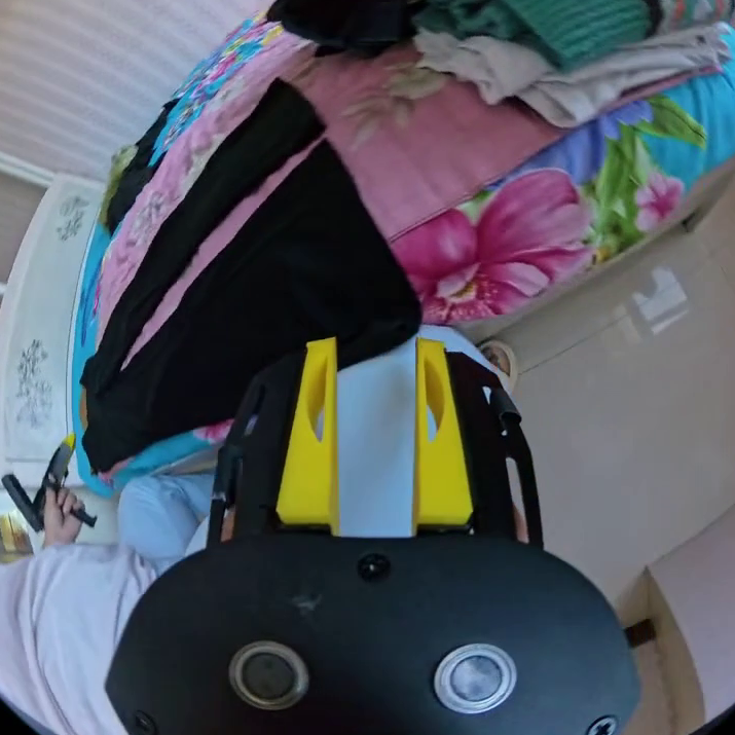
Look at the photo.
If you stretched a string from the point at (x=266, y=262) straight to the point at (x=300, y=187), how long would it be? roughly 0.088 m
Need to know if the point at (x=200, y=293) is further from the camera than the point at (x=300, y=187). yes
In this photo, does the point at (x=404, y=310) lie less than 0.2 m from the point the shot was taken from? no
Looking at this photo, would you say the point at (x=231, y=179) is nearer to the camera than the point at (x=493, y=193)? no
